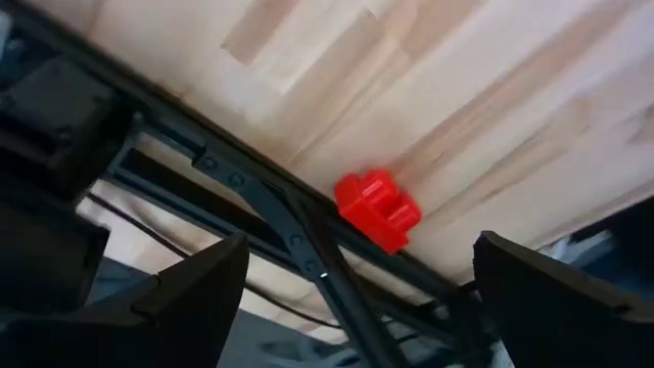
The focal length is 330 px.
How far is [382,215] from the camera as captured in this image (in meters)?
0.239

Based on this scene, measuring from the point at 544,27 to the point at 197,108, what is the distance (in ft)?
0.679

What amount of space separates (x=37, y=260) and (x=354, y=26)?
16.9 cm

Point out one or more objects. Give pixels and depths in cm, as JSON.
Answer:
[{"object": "worktop", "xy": [491, 92], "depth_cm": 20.5}, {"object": "red block", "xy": [377, 209], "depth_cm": 23.5}]

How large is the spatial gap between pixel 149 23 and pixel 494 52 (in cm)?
19.1

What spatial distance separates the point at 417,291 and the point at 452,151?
0.571 ft

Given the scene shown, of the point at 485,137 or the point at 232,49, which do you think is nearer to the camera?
the point at 232,49

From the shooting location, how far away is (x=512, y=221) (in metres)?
0.287

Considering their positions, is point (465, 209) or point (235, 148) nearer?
point (235, 148)

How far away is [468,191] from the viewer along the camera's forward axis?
262 millimetres

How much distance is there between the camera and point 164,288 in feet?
0.224

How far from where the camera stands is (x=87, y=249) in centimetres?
11.9

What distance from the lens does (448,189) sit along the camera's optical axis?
259 mm

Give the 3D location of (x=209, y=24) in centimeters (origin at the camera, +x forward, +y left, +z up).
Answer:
(17.6, 6.4, 8.7)

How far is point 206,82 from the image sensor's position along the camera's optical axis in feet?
0.648

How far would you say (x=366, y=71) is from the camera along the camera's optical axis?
195mm

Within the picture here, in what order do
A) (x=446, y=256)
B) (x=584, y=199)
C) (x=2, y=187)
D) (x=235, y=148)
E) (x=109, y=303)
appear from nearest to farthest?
1. (x=109, y=303)
2. (x=2, y=187)
3. (x=235, y=148)
4. (x=584, y=199)
5. (x=446, y=256)

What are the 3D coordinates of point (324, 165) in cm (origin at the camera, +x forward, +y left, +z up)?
(24.1, 0.4, 1.6)
